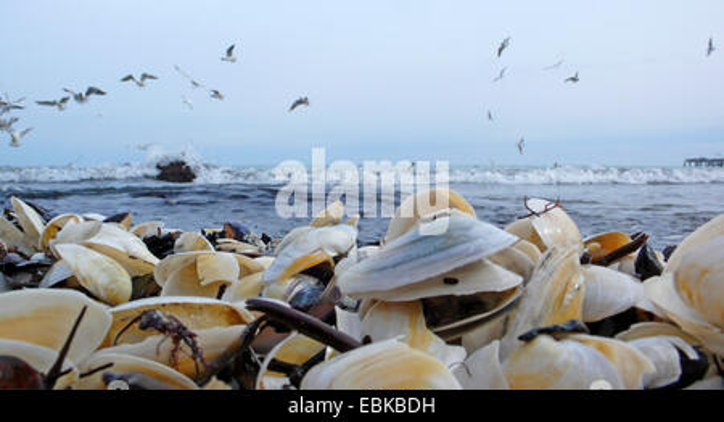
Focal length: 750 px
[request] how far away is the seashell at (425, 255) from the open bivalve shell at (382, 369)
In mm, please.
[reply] I get 74 mm.
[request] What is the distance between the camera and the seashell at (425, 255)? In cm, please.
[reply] 32.0 cm or so.
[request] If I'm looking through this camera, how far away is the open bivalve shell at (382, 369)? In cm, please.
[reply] That's 25.9 cm.
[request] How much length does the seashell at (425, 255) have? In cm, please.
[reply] About 7.4 cm.
